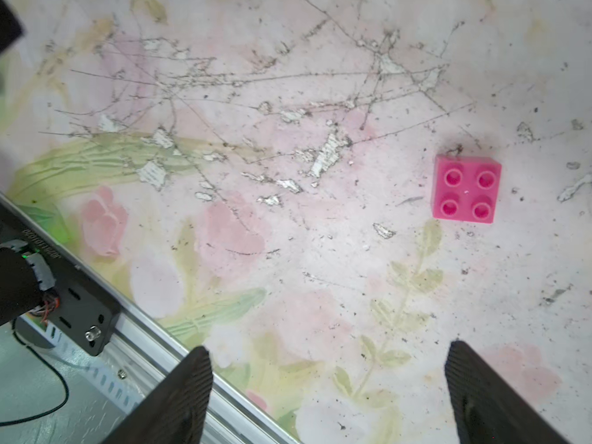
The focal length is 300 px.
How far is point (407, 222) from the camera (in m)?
0.195
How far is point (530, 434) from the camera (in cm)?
6.1
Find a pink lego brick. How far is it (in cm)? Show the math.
Location: (466, 188)
Edge pixels: (463, 221), (468, 157)
Size in the image = sqrt((468 - 463)^2 + (221 - 157)^2) = 64 px
Real size ≈ 3.3 cm
Distance = focal length * real size / size in the image = 300 * 3.3 / 64 = 15.5 cm
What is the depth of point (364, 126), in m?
0.188
